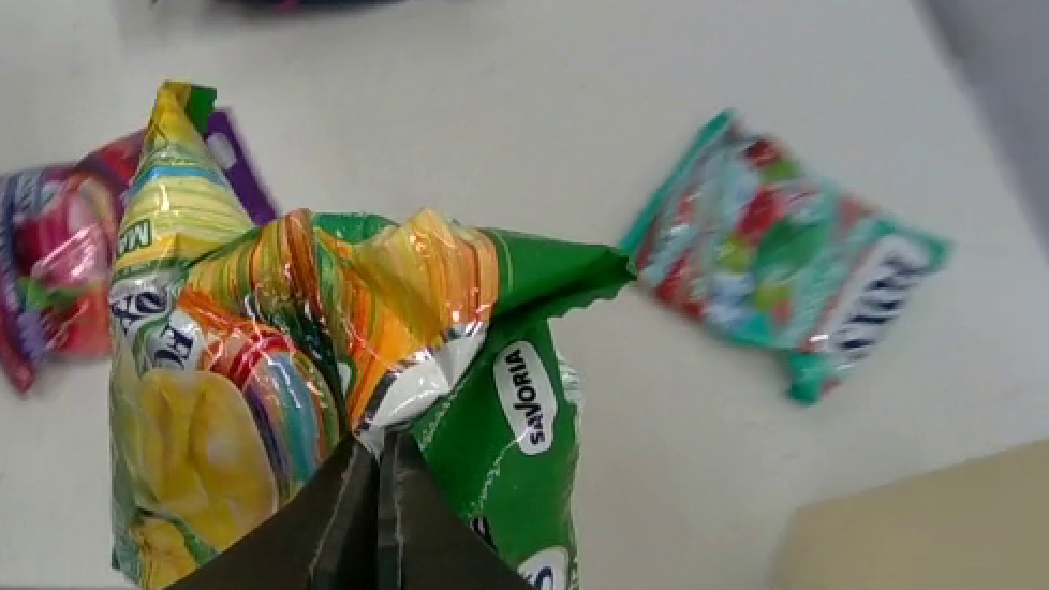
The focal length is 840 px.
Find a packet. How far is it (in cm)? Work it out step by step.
Position in the image: (745, 241)
Endpoints: (672, 173), (884, 330)
Size in the image = √((884 − 672)² + (330 − 173)²) = 264 px
Physical size ≈ 14.9 cm
Depth = focal length × physical size ÷ size in the image = 840 × 14.9 ÷ 264 = 47.4 cm
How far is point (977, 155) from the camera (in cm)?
54.2
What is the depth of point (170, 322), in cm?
15.0
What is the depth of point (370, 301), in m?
0.138
